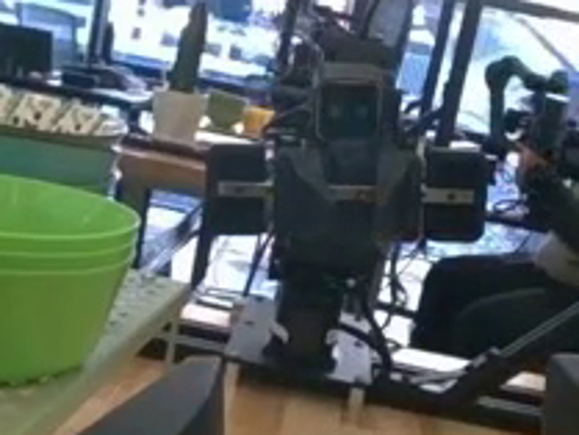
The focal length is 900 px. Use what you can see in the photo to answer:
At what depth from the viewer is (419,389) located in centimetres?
76.9

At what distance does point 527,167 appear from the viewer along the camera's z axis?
2.20 metres

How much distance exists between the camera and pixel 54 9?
4.16 metres

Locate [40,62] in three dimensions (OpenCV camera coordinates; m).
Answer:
(-1.153, -0.716, 4.210)

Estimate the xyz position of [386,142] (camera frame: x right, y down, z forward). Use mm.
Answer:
(67, -51, 622)

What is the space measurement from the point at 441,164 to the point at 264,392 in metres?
0.26

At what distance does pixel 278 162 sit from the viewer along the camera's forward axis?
0.60 m

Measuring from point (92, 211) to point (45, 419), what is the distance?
0.10 metres

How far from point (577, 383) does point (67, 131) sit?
15.05 inches

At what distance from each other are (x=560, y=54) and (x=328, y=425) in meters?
3.59

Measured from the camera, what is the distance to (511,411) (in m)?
0.77

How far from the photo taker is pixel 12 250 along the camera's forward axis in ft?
0.98

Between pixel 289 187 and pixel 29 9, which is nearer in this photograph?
pixel 289 187

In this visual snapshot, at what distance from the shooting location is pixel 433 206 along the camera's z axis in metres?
0.62

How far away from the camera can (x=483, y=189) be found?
61.3 cm

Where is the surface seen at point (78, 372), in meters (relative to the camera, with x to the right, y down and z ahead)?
(-0.082, 0.060, 0.349)

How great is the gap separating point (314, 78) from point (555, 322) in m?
0.29

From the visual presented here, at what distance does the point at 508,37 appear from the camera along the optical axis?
3.99 m

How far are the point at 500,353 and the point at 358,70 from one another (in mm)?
288
